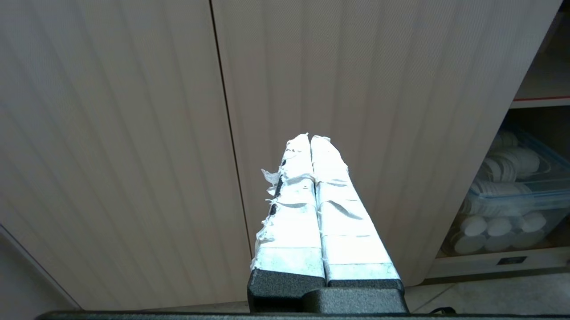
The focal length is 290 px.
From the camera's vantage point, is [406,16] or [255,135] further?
[255,135]

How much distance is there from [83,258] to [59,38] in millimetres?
439

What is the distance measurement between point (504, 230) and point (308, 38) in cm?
71.7

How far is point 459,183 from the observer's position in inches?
20.16

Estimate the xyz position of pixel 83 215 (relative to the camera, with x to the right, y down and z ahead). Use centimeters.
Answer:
(-34.5, 8.9, 48.8)

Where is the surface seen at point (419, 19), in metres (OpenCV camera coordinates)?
(0.156, -0.169, 0.335)

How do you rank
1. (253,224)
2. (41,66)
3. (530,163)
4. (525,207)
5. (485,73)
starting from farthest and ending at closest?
(530,163)
(525,207)
(253,224)
(485,73)
(41,66)

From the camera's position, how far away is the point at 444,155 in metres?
0.469

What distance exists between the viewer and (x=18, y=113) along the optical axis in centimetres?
36.5

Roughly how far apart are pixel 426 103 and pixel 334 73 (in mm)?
147

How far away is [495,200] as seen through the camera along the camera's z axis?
637 mm

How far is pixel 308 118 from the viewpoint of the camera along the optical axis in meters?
0.402

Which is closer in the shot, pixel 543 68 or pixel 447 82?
pixel 447 82

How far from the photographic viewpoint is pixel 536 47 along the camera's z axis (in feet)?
1.206

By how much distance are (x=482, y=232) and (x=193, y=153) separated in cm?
71.4

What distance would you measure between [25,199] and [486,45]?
0.710 metres

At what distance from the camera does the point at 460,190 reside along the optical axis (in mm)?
525

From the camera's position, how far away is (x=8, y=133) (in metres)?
0.382

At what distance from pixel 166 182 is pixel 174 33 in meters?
0.228

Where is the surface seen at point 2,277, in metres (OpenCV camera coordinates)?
(-0.542, 0.218, 0.547)

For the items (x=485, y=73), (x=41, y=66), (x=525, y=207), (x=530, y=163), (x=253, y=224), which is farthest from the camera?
(x=530, y=163)

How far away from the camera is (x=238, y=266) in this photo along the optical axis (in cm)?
61.5
